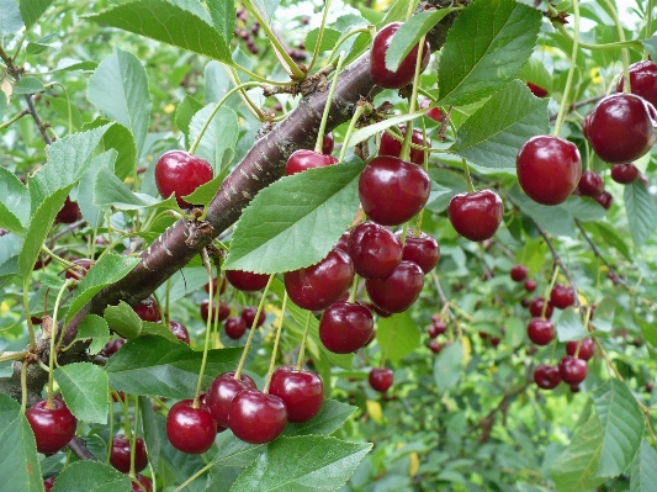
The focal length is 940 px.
Q1. What does the cherry near column 392, row 190 measure across? Give it in mm.
A1. 20 mm

Q2. For the cherry near column 392, row 190 and the cherry stem near column 253, row 331, whose distance to the camera is larger?
A2. the cherry stem

Q3. What is the true 3D distance from the green leaf near column 296, row 220 to the cherry stem near column 253, row 331? Give it in mm.
A3. 51 mm

